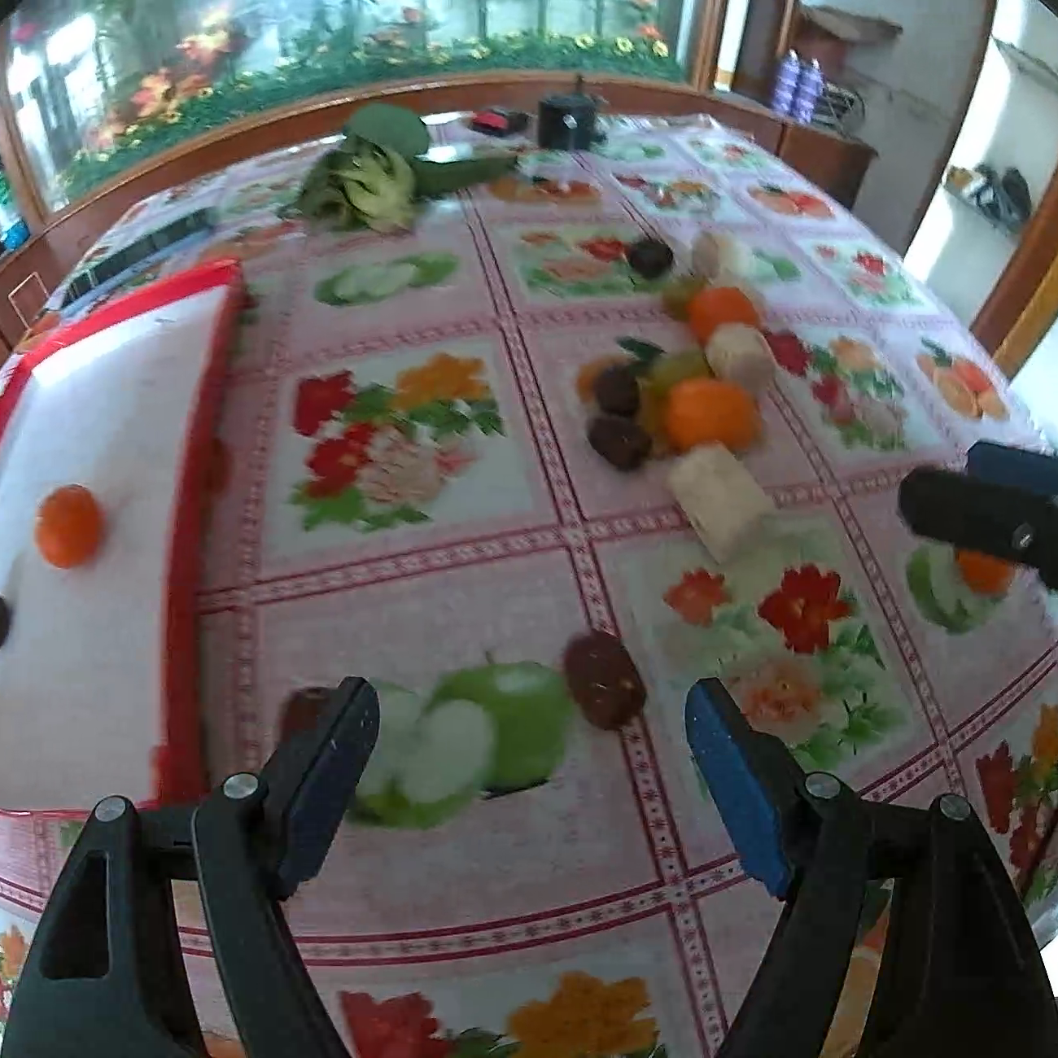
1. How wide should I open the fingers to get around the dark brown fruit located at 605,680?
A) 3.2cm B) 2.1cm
B) 2.1cm
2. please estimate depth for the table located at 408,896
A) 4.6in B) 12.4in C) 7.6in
A) 4.6in
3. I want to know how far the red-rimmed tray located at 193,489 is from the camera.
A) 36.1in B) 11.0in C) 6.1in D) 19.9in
C) 6.1in
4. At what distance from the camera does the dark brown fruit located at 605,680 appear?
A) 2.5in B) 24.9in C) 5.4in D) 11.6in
C) 5.4in
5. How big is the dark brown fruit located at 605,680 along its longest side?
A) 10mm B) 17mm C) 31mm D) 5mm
C) 31mm
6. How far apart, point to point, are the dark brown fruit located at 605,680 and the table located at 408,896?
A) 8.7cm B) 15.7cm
A) 8.7cm
